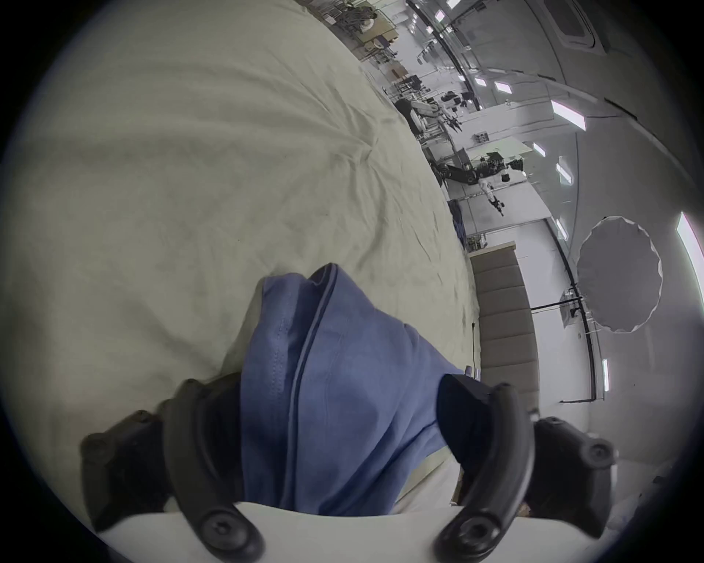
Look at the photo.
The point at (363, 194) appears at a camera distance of 21cm.
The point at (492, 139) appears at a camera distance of 393cm.
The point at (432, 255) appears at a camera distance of 40cm.
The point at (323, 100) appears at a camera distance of 19cm.
